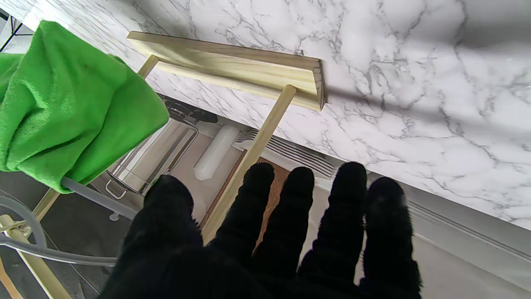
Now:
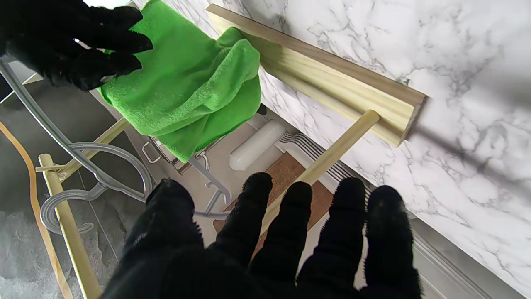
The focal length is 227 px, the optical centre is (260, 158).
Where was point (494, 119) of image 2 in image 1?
[368, 62]
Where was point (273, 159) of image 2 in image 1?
[234, 159]
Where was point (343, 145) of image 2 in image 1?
[272, 120]
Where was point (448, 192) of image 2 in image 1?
[375, 136]
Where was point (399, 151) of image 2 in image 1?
[327, 115]
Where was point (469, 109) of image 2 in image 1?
[350, 60]
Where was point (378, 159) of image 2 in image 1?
[318, 129]
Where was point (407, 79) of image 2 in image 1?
[301, 50]
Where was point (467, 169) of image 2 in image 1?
[375, 110]
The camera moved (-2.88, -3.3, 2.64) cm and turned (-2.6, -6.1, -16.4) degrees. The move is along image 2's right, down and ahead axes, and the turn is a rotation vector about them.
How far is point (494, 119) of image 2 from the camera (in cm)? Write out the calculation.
Match in image 1: (368, 62)
Lens distortion: small
Corrected for the turn = (368, 62) rotated by (2.6, 6.1, 16.4) degrees = (428, 84)
Disparity in x = 428 − 494 = -66 px
Pixels from centre = 428 − 260 = 168 px
Depth = (focal length × move right − pixels from centre × move ahead) ÷ disparity = (227 × (-2.88) − 168 × 2.64) ÷ (-66) = (-653.76 − 443.52) ÷ (-66) = -1097.28 ÷ (-66) = 16.6 cm
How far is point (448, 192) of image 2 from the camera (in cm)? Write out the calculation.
Match in image 1: (375, 136)
Lens distortion: small
Corrected for the turn = (375, 136) rotated by (2.6, 6.1, 16.4) degrees = (410, 163)
Disparity in x = 410 − 448 = -38 px
Pixels from centre = 410 − 260 = 150 px
Depth = (focal length × move right − pixels from centre × move ahead) ÷ disparity = (227 × (-2.88) − 150 × 2.64) ÷ (-38) = (-653.76 − 396) ÷ (-38) = -1049.76 ÷ (-38) = 27.6 cm
